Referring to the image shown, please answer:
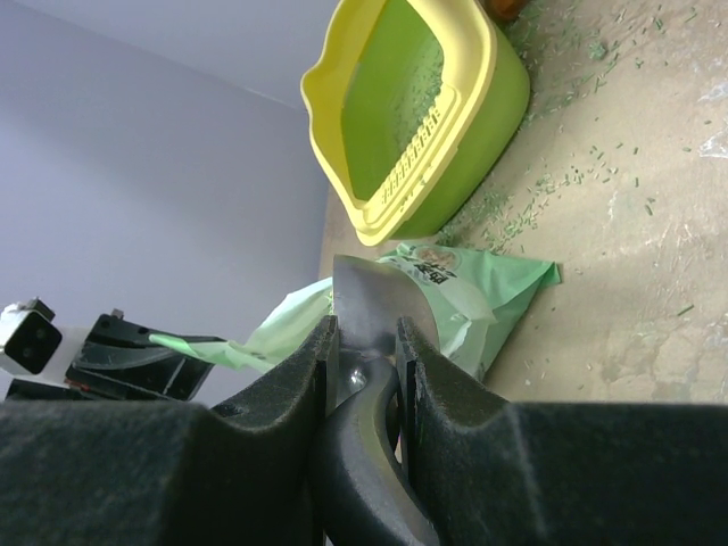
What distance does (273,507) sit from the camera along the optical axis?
0.061 metres

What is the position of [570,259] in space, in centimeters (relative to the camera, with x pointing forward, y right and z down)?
(37.4, 16.7, -1.6)

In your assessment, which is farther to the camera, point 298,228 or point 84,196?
point 298,228

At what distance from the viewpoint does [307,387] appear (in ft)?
0.294

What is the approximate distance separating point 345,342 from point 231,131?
94.3 cm

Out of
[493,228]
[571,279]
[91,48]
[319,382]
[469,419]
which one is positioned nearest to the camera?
[469,419]

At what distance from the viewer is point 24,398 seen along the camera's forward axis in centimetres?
38.9

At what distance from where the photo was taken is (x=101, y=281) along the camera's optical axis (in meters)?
0.796

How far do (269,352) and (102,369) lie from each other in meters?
0.153

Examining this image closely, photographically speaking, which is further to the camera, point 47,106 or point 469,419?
point 47,106

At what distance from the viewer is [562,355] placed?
0.365m

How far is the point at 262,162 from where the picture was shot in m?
0.988

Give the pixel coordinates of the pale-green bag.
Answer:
[479,284]

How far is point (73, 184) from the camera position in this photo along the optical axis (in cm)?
80.8

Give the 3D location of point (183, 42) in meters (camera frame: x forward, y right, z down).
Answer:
(0.892, -0.380, -0.477)

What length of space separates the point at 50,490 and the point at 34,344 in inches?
16.43

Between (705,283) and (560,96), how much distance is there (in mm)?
226

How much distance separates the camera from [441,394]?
0.280ft
